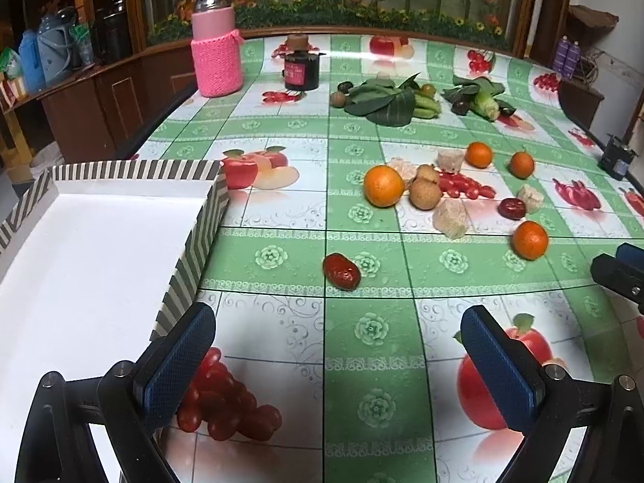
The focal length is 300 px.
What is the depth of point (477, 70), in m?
0.525
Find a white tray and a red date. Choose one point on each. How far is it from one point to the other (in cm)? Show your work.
White tray: pixel (110, 245), depth ~ 19.0 cm
Red date: pixel (339, 270), depth ~ 18.7 cm
Difference across the image ~ 18.4 cm
Depth difference = 19.0 - 18.7 = 0.3 cm
Straight-line distance = sqrt(difference across the image**2 + depth difference**2) = sqrt(18.4**2 + 0.3**2) = 18.4 cm
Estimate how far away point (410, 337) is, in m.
0.168
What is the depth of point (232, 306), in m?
0.178
